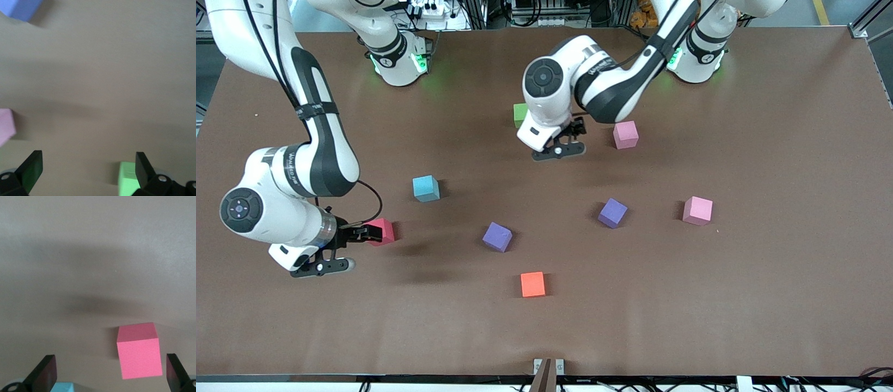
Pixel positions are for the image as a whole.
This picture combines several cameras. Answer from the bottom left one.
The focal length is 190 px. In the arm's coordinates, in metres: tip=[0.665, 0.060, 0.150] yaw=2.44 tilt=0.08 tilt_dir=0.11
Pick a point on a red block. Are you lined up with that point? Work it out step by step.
Red block: at (138, 351)
Going straight down, the gripper lands at: (122, 307)
Gap right in the picture: about 0.026 m
Gap up in the picture: about -0.045 m
Picture right, in the arm's axes = (cos(yaw), sin(yaw)) = (cos(2.44), sin(2.44)) = (-0.764, 0.645)
Picture up, in the arm's axes = (-sin(yaw), cos(yaw)) = (-0.645, -0.764)
Move = gap right * picture right + gap up * picture up = 0.026 * (-0.764, 0.645) + (-0.045) * (-0.645, -0.764) = (0.009, 0.051) m
Target = tip + move = (0.665, 0.060) + (0.009, 0.051) = (0.674, 0.111) m
Length of the move = sqrt(0.009^2 + 0.051^2) = 0.052 m
Lined up (within 0.02 m)? 0.052 >= 0.02, so no
